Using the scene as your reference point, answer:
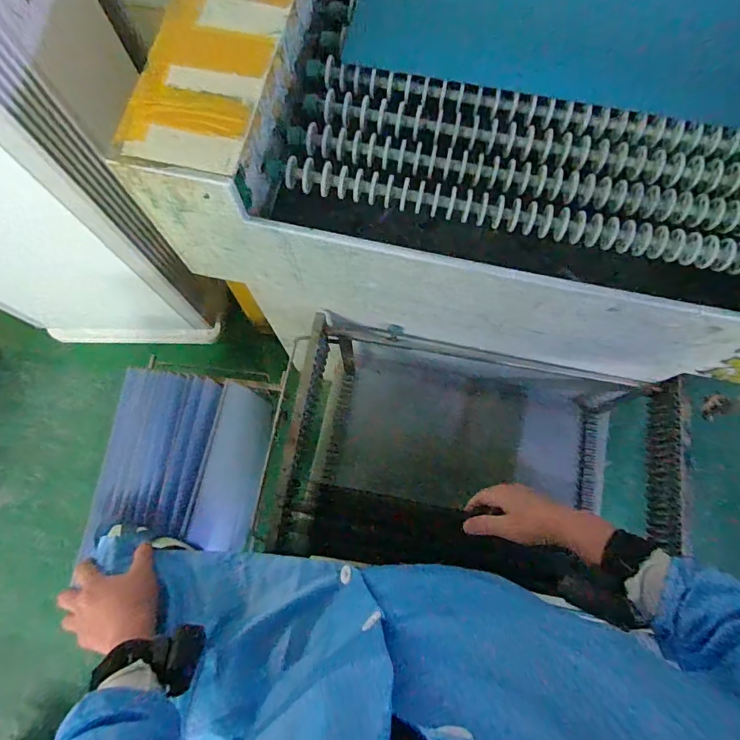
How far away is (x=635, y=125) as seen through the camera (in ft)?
2.029

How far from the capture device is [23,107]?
2.223 ft

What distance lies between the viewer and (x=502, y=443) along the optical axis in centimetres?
98.2

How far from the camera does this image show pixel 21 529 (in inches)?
56.93

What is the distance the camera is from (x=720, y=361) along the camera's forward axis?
0.667 metres

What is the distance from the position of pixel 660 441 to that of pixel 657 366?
0.156m

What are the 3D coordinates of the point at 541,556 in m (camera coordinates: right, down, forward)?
(0.204, 0.222, 0.550)

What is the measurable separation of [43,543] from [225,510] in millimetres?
719

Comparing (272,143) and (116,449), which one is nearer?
(272,143)

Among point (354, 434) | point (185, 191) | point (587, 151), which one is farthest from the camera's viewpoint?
point (354, 434)

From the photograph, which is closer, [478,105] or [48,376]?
[478,105]

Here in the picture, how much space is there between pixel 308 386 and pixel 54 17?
0.703 metres

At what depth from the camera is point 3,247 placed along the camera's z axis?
1254mm

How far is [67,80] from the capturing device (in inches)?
29.84

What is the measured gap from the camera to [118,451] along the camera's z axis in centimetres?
111.3

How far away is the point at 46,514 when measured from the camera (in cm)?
146.8

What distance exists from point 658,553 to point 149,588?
1.977 feet

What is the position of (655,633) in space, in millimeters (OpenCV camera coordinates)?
(272, 251, 439)

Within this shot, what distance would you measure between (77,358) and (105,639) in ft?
4.123

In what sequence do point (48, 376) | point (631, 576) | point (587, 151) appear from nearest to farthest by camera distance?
point (631, 576) → point (587, 151) → point (48, 376)

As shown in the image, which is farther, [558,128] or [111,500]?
[111,500]

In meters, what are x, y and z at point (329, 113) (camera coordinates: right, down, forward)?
(-0.055, -0.347, 0.623)

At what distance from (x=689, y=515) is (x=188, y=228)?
866 millimetres
